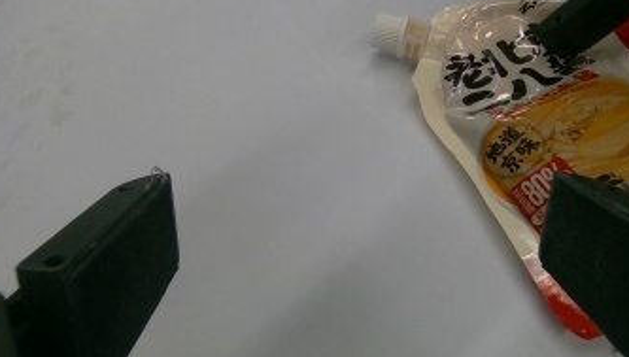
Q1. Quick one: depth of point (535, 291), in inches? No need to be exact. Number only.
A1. 6

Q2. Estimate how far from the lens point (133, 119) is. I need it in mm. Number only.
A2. 213

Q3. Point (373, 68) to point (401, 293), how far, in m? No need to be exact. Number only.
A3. 0.12

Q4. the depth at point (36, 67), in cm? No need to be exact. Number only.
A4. 25

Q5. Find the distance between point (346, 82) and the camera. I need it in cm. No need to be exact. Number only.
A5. 21

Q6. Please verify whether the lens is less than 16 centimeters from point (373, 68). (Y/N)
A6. N.

